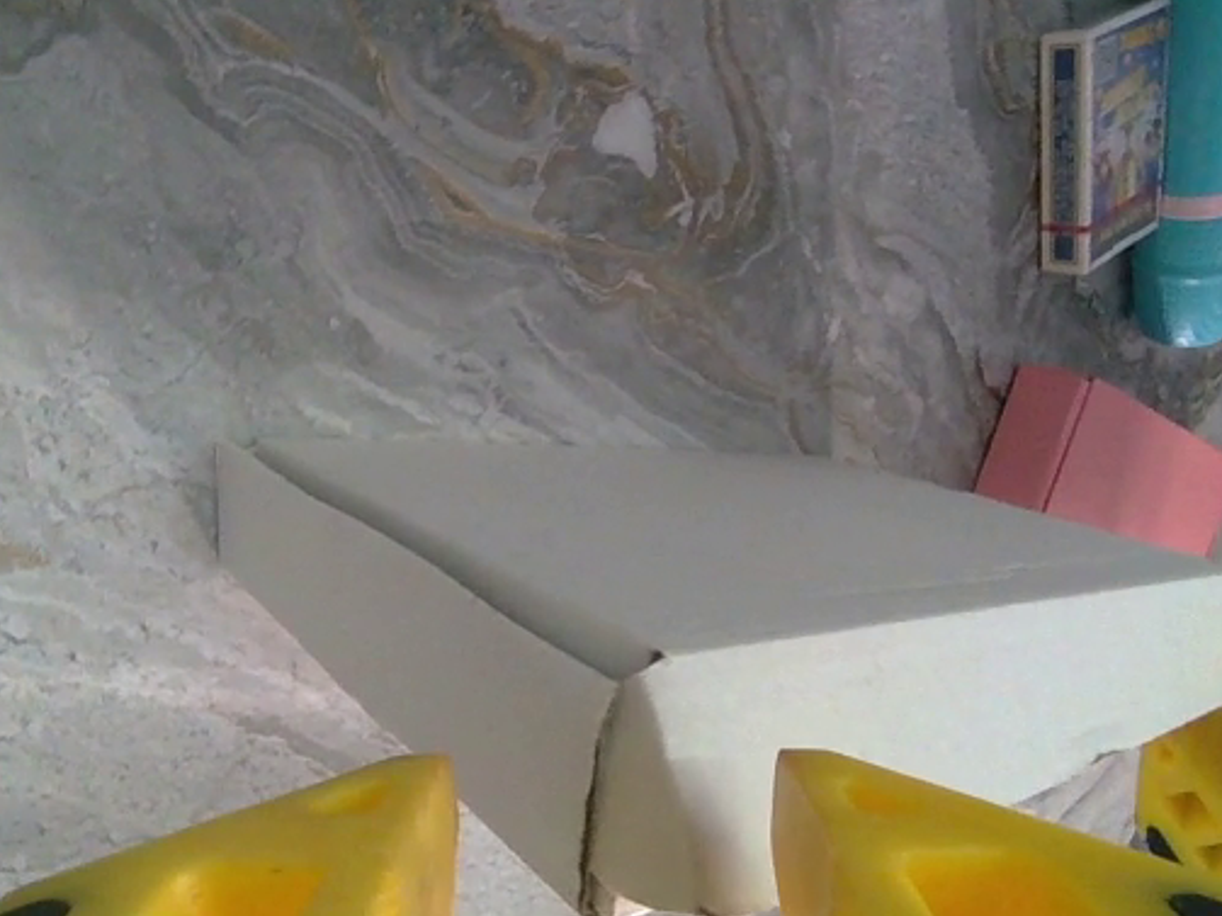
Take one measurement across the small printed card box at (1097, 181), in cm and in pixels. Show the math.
True size ≈ 8.9 cm
Edges: (1094, 271), (1105, 21)
Size in pixels = √((1105 − 1094)² + (271 − 21)²) = 250 px
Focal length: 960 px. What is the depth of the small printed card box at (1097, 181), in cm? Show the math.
Distance = focal length × true size / size in pixels = 960 × 8.9 / 250 = 34.2 cm
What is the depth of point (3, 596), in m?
0.179
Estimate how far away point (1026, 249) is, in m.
0.366
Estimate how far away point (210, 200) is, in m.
0.184
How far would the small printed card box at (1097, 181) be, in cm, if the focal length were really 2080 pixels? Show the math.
Distance = focal length × true size / size in pixels = 2080 × 8.9 / 250 = 74.0 cm
